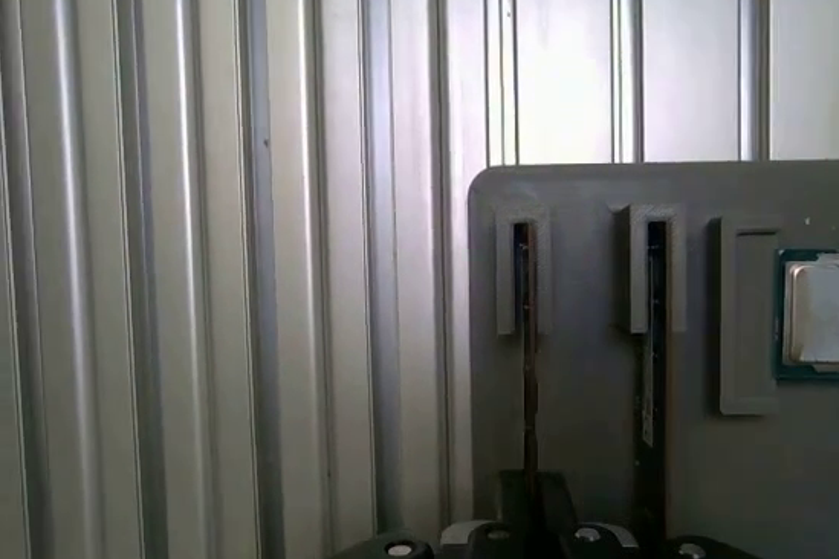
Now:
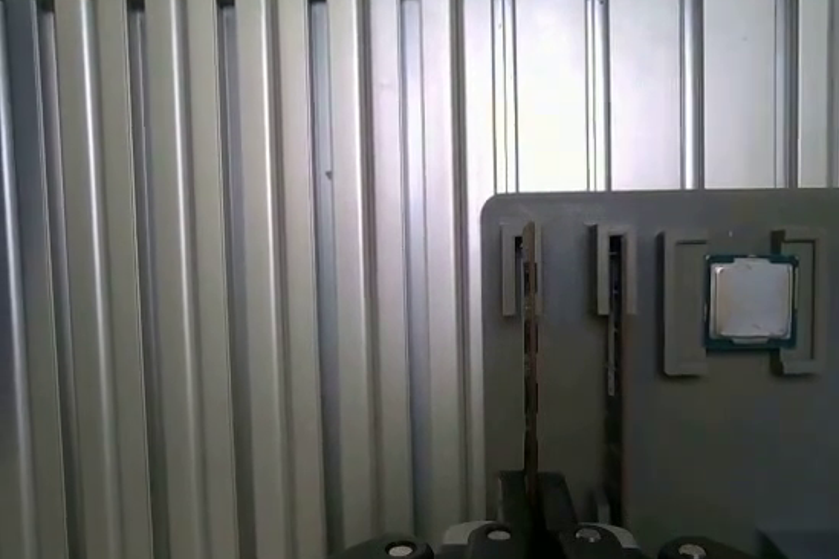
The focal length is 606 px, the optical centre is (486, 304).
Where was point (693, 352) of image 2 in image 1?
[758, 383]
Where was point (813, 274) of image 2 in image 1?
out of view
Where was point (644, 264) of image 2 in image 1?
[690, 263]
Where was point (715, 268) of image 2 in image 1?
[792, 267]
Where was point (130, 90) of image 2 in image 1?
[1, 30]
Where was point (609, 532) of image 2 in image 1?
on the gripper
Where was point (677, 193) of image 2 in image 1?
[736, 165]
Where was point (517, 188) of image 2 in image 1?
[517, 160]
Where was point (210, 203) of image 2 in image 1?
[108, 181]
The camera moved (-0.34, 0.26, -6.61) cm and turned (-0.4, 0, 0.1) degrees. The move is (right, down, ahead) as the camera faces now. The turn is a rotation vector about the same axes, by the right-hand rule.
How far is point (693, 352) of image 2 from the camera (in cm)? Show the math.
Match in image 1: (758, 383)
Lens distortion: small
Corrected for the turn = (758, 383) rotated by (0.4, 0, -0.1) degrees = (758, 378)
Parallax in x = 758 - 693 = 65 px
Pixels from centre = 758 - 486 = 272 px
Depth = (focal length * move right - pixels from centre * move ahead) / parallax = (606 * (-0.34) - 272 * (-6.61)) / 65 = (-206.04 - (-1797.92)) / 65 = 1591.88 / 65 = 24.5 cm
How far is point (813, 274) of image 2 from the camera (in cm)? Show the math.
Match in image 1: out of view, so can't triangulate
Estimated depth ≈ 23.5 cm
